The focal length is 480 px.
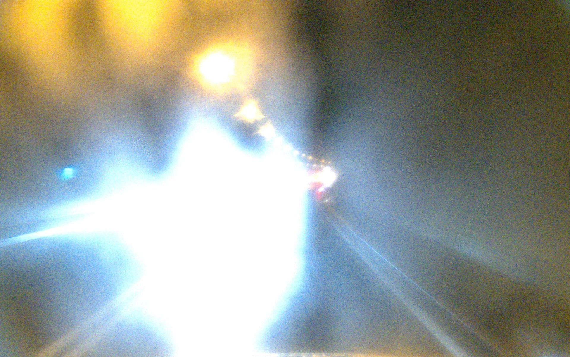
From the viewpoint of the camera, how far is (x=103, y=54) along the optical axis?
45.4ft

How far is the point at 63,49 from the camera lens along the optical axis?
13291 millimetres

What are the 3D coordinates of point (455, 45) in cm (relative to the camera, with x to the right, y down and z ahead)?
(304, -227, 880)

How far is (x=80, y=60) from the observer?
567 inches

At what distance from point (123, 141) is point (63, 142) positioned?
18.1 feet

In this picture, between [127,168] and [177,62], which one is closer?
[177,62]

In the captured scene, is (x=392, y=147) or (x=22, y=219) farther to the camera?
(x=392, y=147)

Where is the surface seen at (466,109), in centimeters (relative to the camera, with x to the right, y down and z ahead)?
(324, -115, 877)

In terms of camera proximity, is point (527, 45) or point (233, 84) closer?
point (527, 45)

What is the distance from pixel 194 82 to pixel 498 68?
45.0ft

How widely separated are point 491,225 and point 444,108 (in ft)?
10.1

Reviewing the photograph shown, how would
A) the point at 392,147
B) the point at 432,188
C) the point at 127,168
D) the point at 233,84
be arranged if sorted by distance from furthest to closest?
the point at 127,168
the point at 233,84
the point at 392,147
the point at 432,188

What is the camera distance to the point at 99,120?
1780 centimetres

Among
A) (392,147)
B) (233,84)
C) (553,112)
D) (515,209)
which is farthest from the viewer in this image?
(233,84)

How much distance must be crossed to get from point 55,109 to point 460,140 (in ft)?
38.6

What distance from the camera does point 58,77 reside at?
14207 mm

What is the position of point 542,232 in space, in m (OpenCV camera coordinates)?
(3.24, 0.70, 6.16)

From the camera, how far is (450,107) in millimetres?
9561

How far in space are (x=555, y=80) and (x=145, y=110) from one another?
750 inches

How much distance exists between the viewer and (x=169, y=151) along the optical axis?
2769 cm

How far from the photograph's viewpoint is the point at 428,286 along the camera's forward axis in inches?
254

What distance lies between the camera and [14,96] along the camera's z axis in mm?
12269

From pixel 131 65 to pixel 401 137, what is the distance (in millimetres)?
9029
